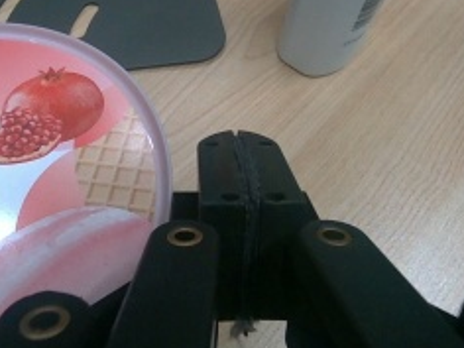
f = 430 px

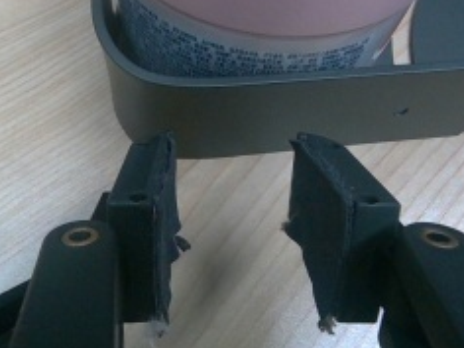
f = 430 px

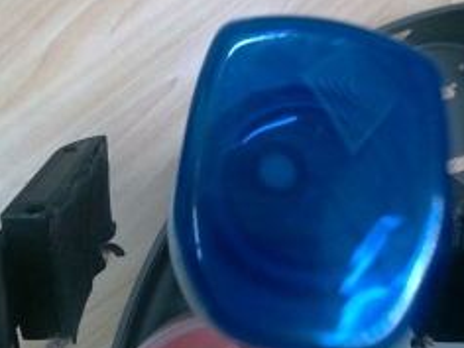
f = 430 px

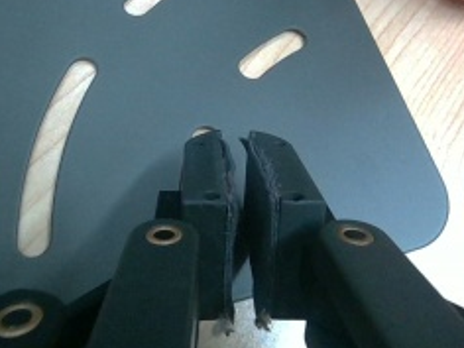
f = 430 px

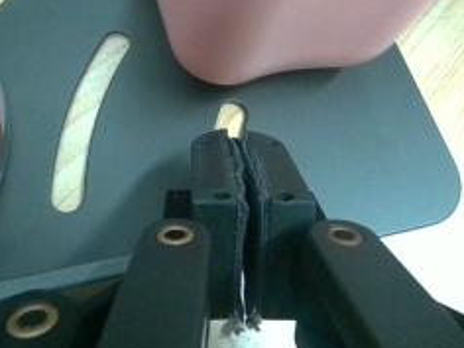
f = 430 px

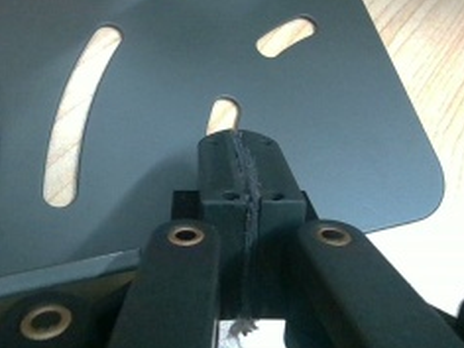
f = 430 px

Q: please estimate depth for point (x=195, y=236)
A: about 6.2 centimeters
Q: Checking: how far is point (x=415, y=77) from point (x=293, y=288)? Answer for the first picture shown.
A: about 16.2 centimeters
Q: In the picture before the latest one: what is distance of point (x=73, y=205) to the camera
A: about 10.4 centimeters
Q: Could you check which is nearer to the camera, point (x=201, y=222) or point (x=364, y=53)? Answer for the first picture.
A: point (x=201, y=222)
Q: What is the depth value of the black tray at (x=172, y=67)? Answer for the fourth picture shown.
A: about 12.4 centimeters
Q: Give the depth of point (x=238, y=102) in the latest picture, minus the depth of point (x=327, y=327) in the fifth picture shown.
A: 6.0 centimeters
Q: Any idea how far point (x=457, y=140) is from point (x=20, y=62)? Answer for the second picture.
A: about 16.3 centimeters
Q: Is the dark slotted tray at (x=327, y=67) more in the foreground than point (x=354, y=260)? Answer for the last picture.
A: no
